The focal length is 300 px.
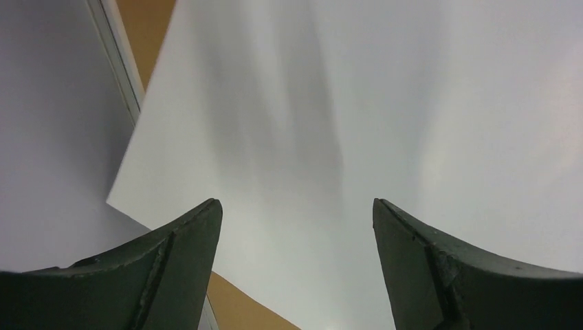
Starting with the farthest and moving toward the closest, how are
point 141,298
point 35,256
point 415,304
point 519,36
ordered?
point 35,256
point 519,36
point 415,304
point 141,298

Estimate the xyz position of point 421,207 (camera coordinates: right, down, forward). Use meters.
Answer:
(0.077, 0.026, 0.181)

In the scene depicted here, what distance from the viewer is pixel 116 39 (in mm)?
195

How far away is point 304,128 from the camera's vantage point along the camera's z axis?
0.183 metres

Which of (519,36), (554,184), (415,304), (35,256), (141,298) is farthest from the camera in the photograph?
(35,256)

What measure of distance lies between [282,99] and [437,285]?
131 millimetres

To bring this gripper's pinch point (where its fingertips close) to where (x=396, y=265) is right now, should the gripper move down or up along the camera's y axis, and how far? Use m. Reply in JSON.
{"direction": "down", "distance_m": 0.019}

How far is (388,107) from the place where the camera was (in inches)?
6.47

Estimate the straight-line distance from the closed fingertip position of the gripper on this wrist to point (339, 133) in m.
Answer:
0.054

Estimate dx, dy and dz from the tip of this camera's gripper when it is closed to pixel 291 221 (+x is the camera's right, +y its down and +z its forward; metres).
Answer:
(-0.003, 0.021, 0.062)

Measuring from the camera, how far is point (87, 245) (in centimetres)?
22.0

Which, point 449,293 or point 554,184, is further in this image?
point 554,184

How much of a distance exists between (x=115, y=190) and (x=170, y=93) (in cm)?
10.6

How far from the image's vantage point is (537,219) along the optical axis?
166mm

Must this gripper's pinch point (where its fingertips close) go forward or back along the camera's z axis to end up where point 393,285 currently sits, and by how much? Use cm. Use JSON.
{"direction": "back", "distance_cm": 3.2}

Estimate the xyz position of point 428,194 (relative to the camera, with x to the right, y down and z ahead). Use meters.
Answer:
(0.079, 0.017, 0.177)

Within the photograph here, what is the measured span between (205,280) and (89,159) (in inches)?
6.47

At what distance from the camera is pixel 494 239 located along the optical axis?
0.177 metres

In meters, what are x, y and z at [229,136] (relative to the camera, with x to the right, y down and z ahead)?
(-0.044, -0.019, 0.197)

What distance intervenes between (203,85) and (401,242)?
0.148 m

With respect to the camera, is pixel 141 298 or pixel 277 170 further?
pixel 277 170

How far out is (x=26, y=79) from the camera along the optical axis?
0.620 feet

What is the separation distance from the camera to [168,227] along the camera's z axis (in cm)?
10.3

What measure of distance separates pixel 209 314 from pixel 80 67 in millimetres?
233

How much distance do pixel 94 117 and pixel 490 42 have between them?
0.258 meters

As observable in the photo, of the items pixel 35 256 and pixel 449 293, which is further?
pixel 35 256

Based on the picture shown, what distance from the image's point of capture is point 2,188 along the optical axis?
176mm
